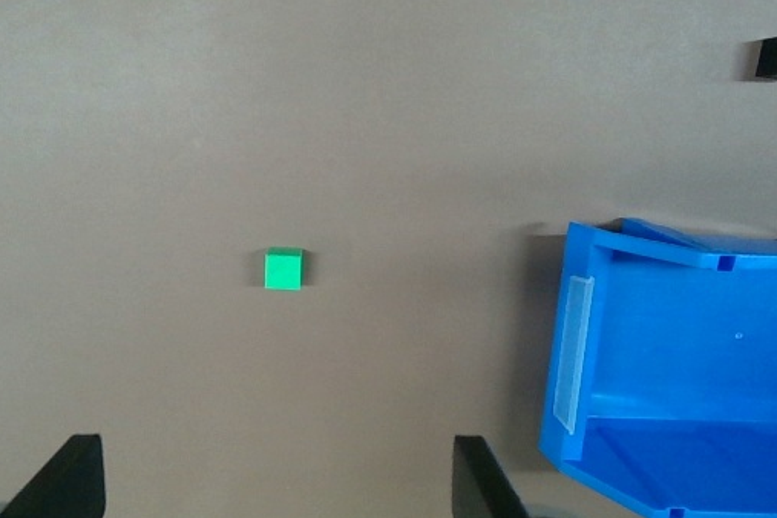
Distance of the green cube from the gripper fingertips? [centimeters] 41.4 cm.
